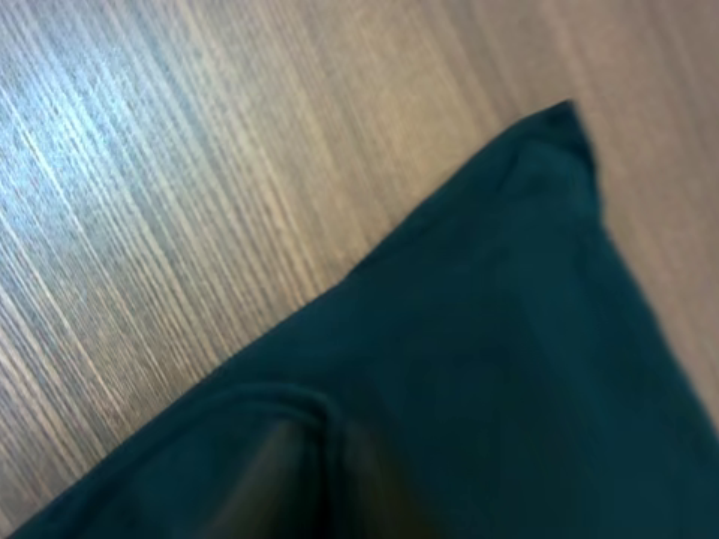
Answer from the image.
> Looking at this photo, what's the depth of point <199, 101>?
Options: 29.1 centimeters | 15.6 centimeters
15.6 centimeters
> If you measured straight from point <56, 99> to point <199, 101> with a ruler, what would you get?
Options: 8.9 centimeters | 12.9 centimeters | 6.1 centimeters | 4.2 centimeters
4.2 centimeters
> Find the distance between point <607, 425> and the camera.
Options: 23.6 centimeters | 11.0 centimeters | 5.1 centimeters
23.6 centimeters
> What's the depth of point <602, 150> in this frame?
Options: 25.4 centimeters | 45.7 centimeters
25.4 centimeters
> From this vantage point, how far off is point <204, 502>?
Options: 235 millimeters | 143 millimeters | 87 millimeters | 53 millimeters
143 millimeters
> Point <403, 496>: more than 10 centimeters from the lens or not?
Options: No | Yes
No
